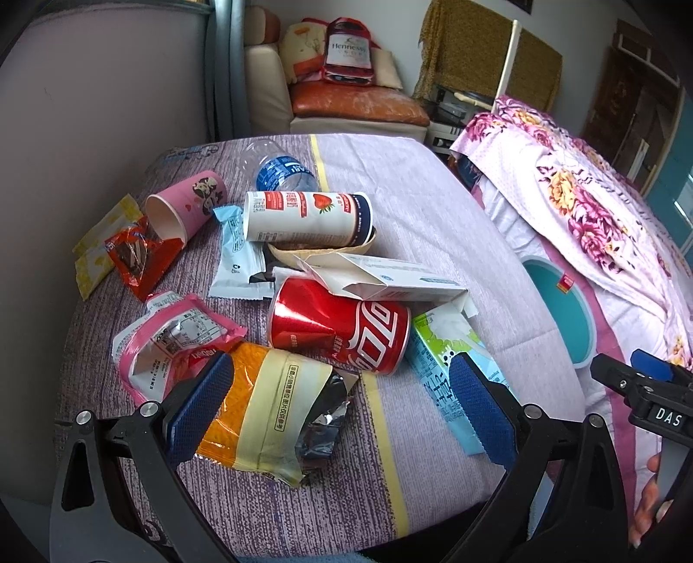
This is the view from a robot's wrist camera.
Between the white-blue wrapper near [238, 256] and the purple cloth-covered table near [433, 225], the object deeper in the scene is the purple cloth-covered table.
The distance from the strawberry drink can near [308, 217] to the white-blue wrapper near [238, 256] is 0.078 meters.
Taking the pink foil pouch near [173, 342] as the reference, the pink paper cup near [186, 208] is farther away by 0.078 meters.
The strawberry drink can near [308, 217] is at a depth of 0.214 meters.
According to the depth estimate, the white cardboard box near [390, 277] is 0.174 meters from the camera.
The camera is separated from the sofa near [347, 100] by 0.968 meters.
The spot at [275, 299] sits 0.175 meters from the camera.
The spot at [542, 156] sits 0.492 meters from the camera.
